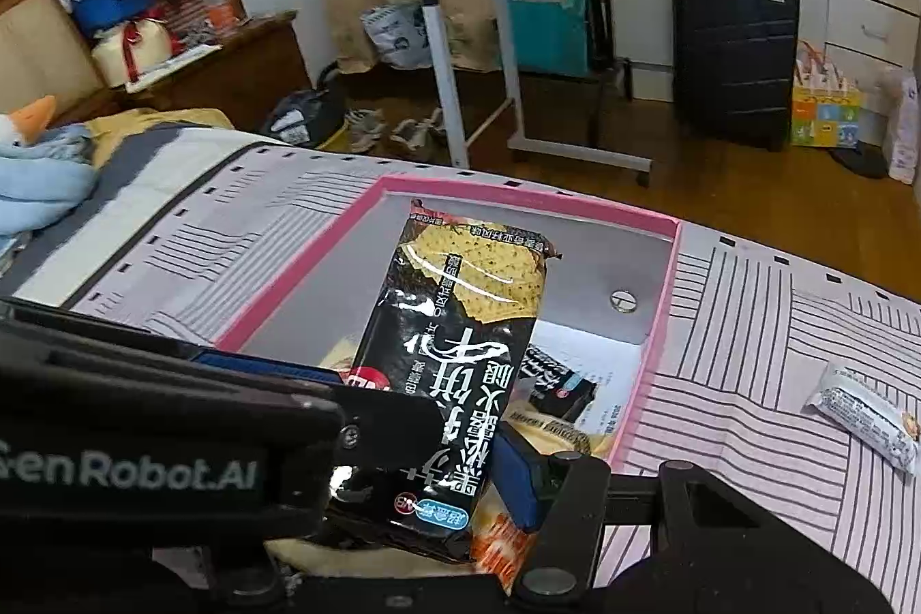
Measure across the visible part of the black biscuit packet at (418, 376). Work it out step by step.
Actual span ≈ 4.6 cm
Edge pixels: (355, 358), (506, 403)
Span in pixels = √((506 − 355)² + (403 − 358)²) = 158 px
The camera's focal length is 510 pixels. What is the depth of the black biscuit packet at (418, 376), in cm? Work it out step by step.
Depth = focal length × actual span ÷ span in pixels = 510 × 4.6 ÷ 158 = 14.8 cm
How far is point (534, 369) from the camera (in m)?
0.31
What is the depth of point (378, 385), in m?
0.15
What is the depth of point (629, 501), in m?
0.09
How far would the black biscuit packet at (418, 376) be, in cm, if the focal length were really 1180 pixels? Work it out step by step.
Depth = focal length × actual span ÷ span in pixels = 1180 × 4.6 ÷ 158 = 34.4 cm
